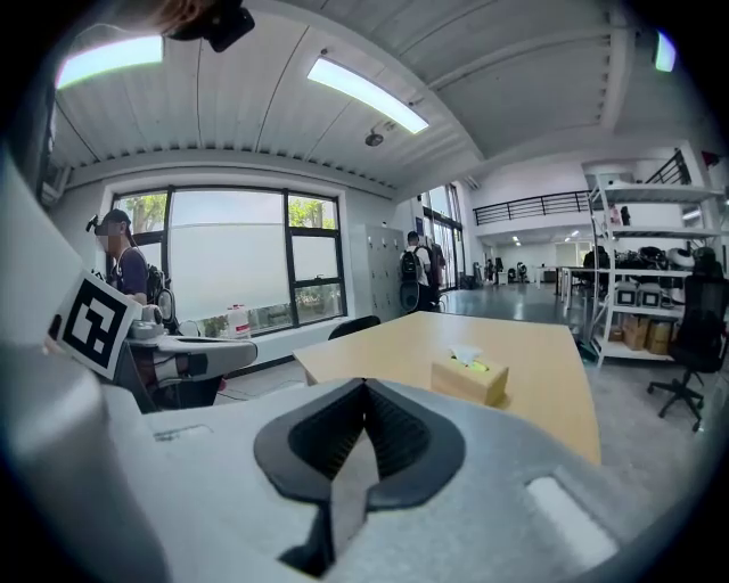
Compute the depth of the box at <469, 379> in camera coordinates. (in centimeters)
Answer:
Approx. 31.0 cm.
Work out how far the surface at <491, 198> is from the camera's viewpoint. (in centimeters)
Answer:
Approx. 384.1 cm.
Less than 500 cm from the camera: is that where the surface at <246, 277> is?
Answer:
Yep.
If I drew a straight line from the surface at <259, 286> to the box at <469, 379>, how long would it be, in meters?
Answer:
Approx. 2.480 m.
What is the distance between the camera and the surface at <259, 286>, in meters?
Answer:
Approx. 2.117 m.
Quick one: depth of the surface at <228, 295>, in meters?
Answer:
Approx. 1.870 m.
